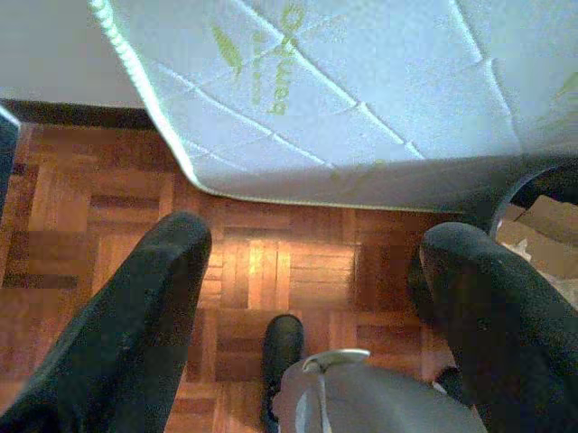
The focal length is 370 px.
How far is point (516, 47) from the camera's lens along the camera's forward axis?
0.258 m

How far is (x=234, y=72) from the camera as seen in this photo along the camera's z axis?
295mm

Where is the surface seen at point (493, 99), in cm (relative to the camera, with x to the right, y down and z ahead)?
(18.5, -10.8, 32.9)

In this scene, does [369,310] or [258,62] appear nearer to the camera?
[258,62]

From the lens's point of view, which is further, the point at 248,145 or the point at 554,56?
the point at 248,145

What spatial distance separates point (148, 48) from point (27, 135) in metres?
0.551

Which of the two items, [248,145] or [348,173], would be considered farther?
[348,173]

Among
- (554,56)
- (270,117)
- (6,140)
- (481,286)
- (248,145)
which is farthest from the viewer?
(6,140)

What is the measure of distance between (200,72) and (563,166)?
1.514 ft

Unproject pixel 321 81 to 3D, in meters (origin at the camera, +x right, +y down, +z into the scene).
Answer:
(0.026, -0.114, 0.304)

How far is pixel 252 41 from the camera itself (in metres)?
0.259

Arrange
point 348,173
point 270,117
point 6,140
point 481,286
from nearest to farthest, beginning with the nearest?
point 481,286
point 270,117
point 348,173
point 6,140

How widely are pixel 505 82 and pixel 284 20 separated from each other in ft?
0.636

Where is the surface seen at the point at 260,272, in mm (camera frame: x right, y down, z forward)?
(-52, 97, 651)

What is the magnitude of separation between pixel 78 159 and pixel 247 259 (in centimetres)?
35.8

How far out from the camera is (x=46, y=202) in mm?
650

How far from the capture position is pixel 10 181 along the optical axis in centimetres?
65.5

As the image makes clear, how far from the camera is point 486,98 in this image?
0.327m

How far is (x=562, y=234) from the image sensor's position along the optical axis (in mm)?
503

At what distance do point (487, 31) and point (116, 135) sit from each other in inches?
24.40

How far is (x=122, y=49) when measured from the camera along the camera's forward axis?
269 millimetres

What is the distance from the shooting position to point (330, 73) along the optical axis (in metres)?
0.292
